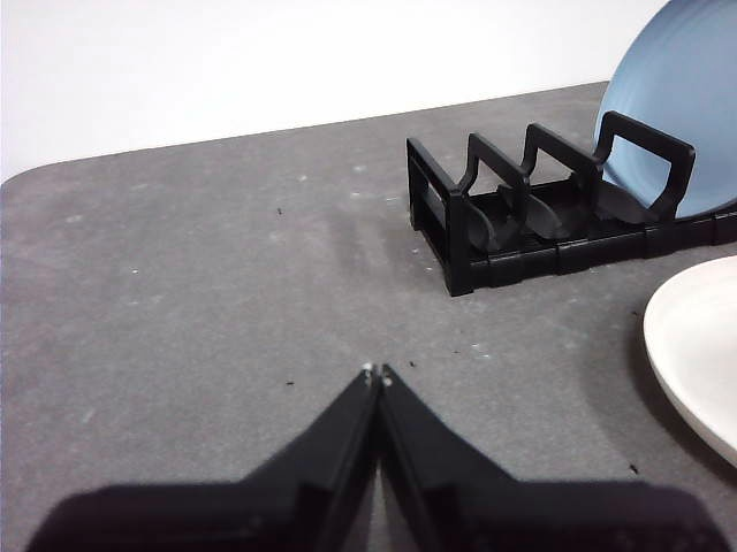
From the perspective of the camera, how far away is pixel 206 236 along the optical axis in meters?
0.481

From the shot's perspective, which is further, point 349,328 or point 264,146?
point 264,146

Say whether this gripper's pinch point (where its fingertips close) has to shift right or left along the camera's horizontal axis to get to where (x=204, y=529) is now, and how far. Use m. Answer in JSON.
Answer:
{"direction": "left", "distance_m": 0.017}

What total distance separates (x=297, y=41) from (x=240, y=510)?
73.7 cm

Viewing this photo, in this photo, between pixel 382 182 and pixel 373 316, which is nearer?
pixel 373 316

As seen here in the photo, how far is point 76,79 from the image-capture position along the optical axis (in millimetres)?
668

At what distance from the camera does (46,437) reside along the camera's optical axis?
0.290 meters

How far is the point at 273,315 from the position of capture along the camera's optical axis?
0.367m

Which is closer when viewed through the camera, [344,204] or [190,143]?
[344,204]

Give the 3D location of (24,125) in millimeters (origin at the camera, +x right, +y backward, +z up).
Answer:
(-458, -681, 197)

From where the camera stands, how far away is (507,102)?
76.1cm

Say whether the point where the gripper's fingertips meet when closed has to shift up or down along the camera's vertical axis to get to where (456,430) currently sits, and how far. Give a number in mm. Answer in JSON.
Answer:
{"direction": "down", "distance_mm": 53}

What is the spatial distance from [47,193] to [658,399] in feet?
2.117

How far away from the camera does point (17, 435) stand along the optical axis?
0.960 feet

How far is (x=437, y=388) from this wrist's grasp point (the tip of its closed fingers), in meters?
0.171

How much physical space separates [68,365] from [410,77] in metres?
0.596

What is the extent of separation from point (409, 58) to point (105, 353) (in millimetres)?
581

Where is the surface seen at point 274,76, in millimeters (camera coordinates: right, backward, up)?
(-140, -717, 274)

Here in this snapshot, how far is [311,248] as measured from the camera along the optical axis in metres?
0.443

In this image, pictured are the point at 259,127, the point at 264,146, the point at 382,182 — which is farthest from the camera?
the point at 259,127

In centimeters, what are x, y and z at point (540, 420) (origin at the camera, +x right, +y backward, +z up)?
(8.4, -27.1, -7.4)

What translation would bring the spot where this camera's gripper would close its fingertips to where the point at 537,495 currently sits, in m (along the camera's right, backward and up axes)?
(0.017, 0.077, 0.004)

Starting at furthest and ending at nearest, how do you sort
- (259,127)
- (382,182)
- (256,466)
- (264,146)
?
(259,127) → (264,146) → (382,182) → (256,466)

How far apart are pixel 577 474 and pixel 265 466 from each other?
203mm

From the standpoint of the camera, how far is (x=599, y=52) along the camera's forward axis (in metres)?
0.795

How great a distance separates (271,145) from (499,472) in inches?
26.01

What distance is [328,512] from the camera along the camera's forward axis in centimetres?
7.1
